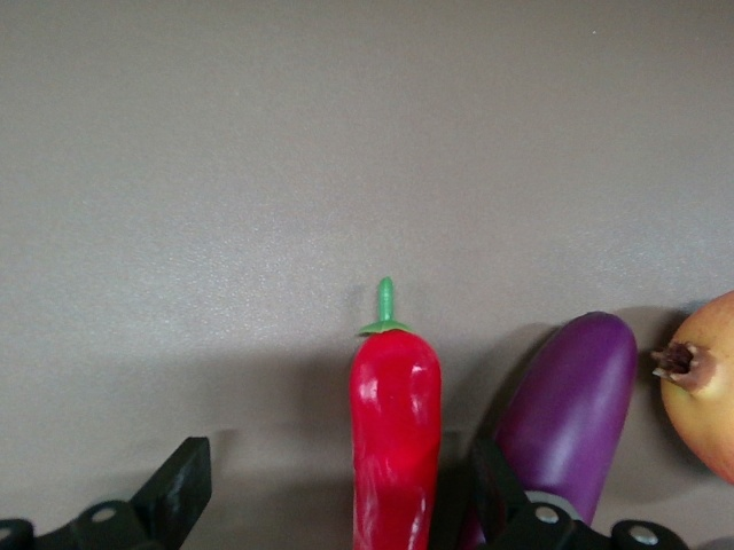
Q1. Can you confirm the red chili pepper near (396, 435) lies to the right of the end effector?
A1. Yes.

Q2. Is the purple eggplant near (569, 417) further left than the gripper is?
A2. No.

